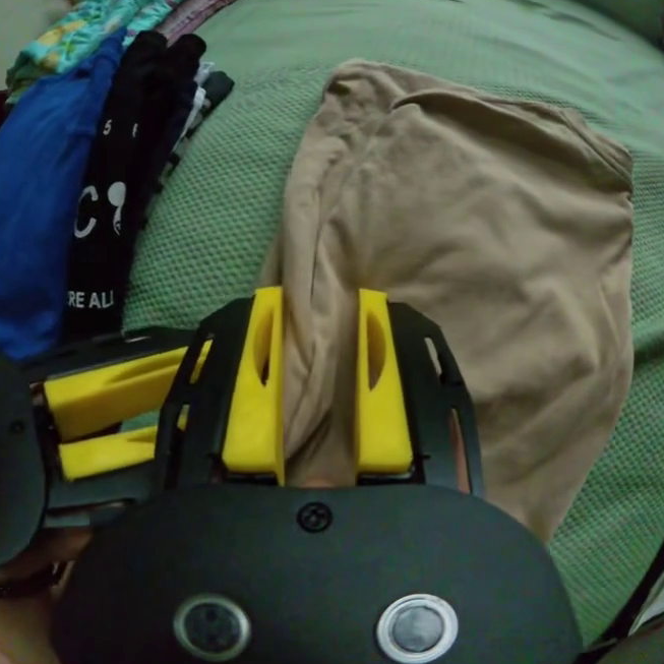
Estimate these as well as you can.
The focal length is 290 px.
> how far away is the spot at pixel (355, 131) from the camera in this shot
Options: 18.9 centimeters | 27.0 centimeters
18.9 centimeters
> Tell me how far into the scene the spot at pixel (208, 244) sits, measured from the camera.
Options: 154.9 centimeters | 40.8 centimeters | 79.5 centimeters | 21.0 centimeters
21.0 centimeters
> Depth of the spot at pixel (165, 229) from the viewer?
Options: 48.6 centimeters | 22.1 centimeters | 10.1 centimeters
22.1 centimeters
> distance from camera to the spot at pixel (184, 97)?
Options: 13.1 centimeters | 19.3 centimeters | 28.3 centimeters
19.3 centimeters
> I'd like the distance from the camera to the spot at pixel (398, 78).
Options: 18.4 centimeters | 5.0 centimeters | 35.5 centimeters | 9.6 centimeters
18.4 centimeters
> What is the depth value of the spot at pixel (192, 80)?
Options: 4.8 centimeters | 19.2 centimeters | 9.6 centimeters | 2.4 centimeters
19.2 centimeters
